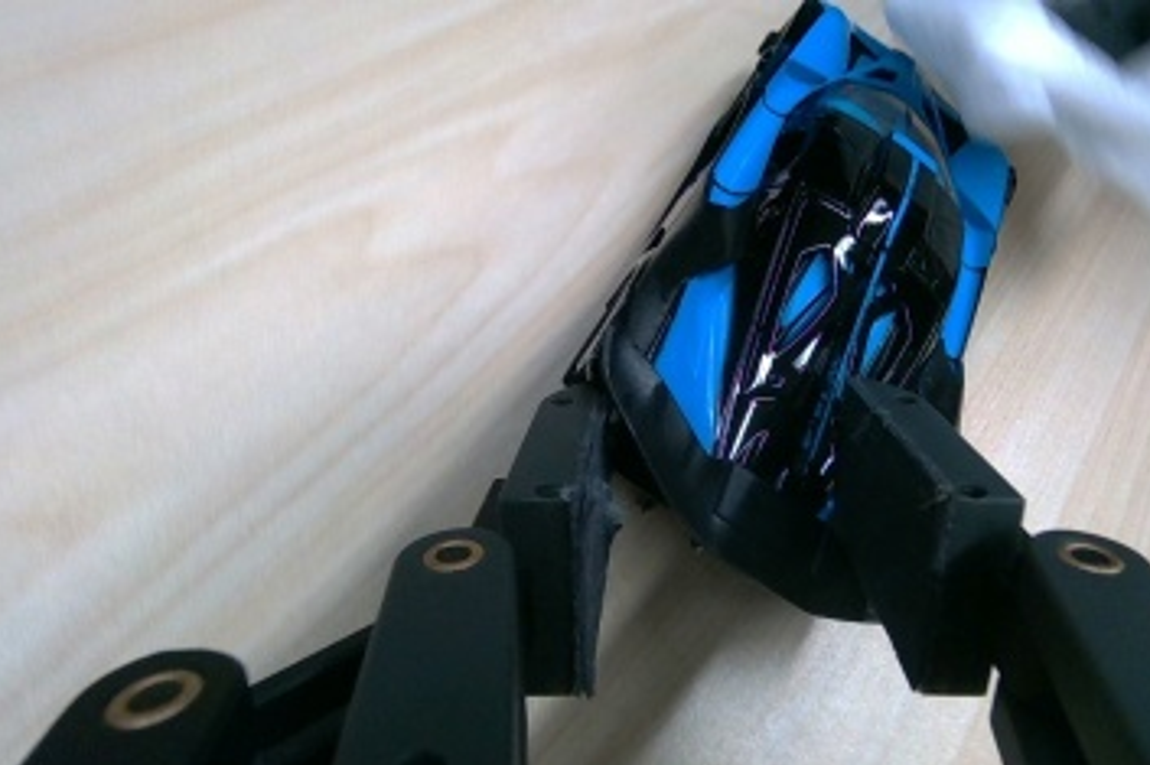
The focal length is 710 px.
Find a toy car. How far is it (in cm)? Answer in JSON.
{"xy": [799, 288], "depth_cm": 10.0}
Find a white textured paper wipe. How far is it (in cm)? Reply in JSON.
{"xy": [1145, 118], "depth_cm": 13.8}
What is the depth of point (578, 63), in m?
0.183
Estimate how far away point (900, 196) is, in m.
0.106
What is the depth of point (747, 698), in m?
0.121
